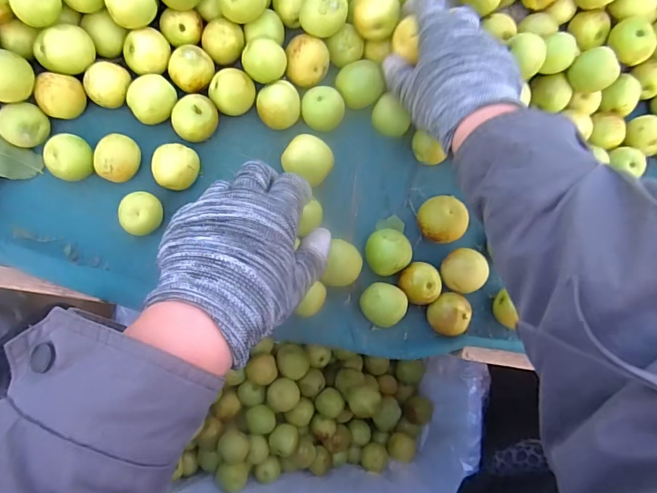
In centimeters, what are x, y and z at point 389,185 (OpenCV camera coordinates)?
(5.5, -5.6, 41.6)

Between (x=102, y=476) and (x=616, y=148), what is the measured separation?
48.9cm

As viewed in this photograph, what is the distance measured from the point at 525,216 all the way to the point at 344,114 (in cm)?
19.0

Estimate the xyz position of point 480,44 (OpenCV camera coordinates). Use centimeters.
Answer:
(10.6, -14.1, 32.2)

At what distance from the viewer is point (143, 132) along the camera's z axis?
0.360 meters

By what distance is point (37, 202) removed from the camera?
353 millimetres

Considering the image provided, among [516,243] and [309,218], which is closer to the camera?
[516,243]

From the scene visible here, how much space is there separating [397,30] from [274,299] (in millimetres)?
254

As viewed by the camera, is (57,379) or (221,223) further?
(221,223)

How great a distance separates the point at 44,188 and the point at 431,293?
331 millimetres

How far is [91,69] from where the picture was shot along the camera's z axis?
0.341 meters

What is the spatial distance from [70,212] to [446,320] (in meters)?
0.328

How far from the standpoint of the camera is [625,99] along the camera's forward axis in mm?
439

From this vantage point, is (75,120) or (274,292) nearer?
(274,292)

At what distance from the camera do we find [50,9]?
0.316 m

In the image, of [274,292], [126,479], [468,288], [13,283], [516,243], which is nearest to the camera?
[126,479]

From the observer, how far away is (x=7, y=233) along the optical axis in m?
0.341

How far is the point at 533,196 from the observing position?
0.266 metres

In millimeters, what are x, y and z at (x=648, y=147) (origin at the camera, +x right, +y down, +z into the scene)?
(298, -93, 440)

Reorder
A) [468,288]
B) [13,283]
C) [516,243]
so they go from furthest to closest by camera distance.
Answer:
1. [468,288]
2. [13,283]
3. [516,243]

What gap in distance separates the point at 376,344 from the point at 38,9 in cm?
36.9

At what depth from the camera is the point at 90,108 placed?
364 mm

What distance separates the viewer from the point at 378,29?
367 mm
